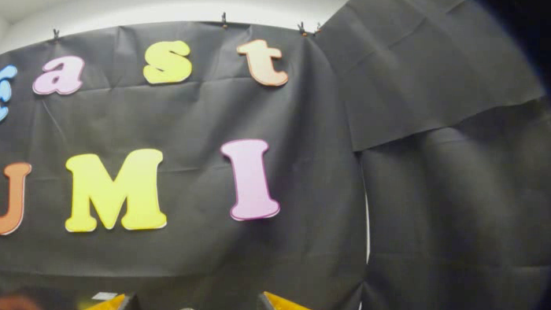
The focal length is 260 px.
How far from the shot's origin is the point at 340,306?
80.6 centimetres

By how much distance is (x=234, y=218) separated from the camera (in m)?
0.781

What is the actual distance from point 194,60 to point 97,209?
0.726 metres

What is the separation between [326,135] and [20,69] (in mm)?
1252

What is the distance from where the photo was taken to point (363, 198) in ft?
3.255

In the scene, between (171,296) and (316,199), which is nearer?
(171,296)

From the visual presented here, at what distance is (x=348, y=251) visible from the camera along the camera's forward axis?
89.1cm

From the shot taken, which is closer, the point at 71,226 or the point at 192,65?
the point at 71,226

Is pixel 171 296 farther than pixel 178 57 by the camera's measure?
No

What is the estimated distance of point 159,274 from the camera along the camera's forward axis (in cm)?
63.6

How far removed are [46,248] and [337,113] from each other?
4.196 feet

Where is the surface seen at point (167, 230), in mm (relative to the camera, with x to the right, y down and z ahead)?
(-332, 268, 700)

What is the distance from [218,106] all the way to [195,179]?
1.032 feet

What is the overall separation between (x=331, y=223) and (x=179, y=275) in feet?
1.918

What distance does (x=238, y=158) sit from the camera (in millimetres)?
851

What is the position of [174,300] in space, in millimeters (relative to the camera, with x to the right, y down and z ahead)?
(-294, 527, 629)

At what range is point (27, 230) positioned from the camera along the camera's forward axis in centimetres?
47.7

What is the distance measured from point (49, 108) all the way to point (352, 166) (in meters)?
1.177

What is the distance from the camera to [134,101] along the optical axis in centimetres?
76.6

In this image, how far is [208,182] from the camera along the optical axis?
801 mm

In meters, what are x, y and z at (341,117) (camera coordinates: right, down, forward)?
(0.301, -0.193, 1.098)
